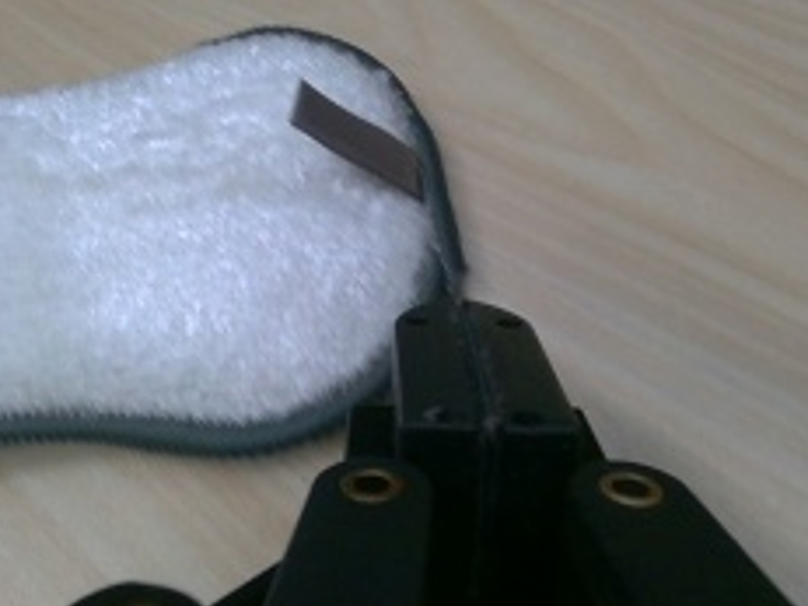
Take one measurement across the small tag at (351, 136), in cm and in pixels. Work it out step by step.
Actual span ≈ 3.3 cm
Edge pixels: (294, 101), (423, 180)
Span in the image = √((423 − 294)² + (180 − 101)²) = 151 px
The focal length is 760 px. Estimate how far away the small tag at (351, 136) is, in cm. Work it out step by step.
Distance = focal length × actual span / span in the image = 760 × 3.3 / 151 = 16.6 cm
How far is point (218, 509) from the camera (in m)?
0.135
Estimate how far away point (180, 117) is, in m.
0.168
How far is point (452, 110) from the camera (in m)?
0.175
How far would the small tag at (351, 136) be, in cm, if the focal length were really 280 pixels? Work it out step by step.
Distance = focal length × actual span / span in the image = 280 × 3.3 / 151 = 6.1 cm
